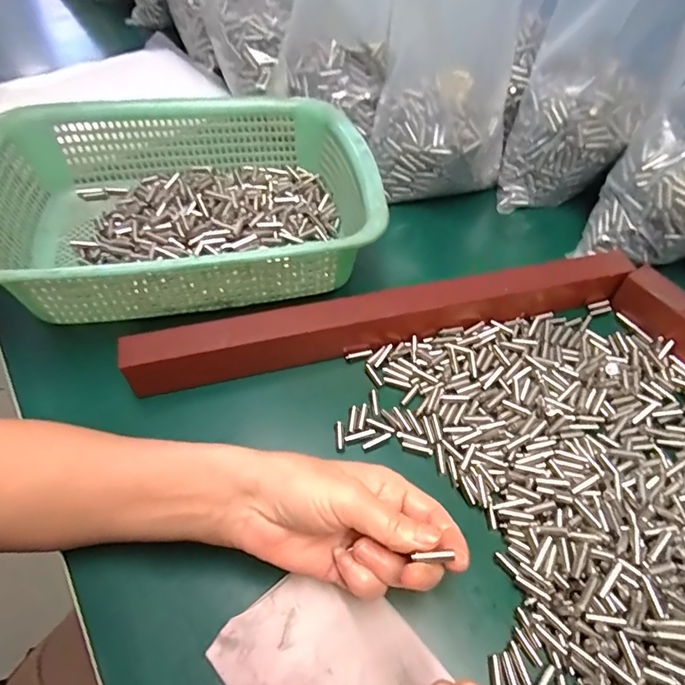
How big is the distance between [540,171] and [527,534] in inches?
13.74

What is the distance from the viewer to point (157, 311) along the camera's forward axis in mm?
371

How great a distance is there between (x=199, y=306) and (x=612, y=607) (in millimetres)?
338

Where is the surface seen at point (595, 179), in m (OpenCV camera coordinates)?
(0.252, -0.160, 0.462)

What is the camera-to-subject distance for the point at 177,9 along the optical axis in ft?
2.117

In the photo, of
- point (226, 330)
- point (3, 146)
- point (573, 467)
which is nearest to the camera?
point (573, 467)

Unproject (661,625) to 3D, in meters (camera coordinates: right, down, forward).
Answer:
(0.170, 0.151, 0.229)

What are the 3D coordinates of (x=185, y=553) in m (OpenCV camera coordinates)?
(-0.091, 0.124, 0.275)

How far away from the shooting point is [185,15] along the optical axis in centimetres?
64.1

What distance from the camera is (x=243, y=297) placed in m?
0.379

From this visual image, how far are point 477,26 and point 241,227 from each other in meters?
0.288

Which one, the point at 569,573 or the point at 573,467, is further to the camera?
the point at 573,467

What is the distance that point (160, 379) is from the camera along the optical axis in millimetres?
335

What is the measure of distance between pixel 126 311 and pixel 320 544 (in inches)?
8.88

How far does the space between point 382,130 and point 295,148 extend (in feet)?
0.304

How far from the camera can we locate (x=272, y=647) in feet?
0.798

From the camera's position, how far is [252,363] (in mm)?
350

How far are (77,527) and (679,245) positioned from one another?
489mm

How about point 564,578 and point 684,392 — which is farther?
point 684,392

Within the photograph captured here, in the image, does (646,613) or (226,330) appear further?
(226,330)

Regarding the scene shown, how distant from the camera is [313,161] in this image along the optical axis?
1.643 feet

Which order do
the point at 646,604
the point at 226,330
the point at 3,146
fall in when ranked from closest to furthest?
the point at 646,604 < the point at 226,330 < the point at 3,146

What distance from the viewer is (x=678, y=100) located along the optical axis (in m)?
0.376
